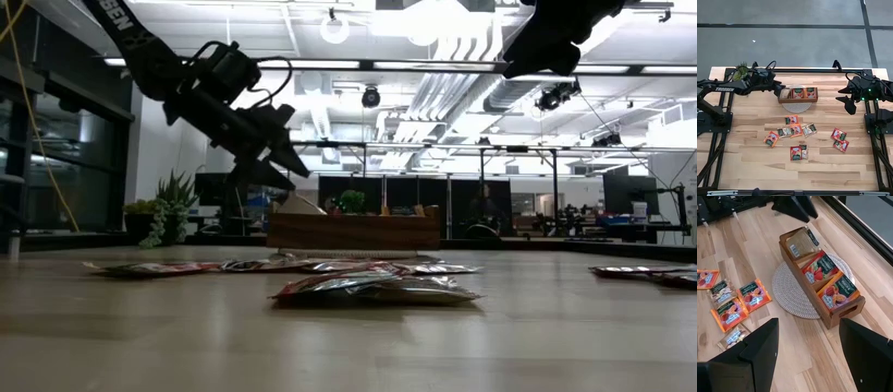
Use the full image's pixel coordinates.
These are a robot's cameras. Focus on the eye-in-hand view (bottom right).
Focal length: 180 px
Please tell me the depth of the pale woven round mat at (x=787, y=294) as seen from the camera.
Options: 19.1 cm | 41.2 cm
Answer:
41.2 cm
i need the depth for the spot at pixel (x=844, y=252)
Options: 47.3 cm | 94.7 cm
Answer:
47.3 cm
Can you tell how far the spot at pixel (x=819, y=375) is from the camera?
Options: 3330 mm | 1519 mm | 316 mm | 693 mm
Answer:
316 mm
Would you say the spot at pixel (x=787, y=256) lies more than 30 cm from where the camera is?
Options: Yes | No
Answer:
Yes
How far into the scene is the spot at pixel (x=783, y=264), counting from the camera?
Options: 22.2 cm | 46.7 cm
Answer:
46.7 cm
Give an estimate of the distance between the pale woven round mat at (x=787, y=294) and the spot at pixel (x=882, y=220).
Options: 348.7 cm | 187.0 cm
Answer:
187.0 cm
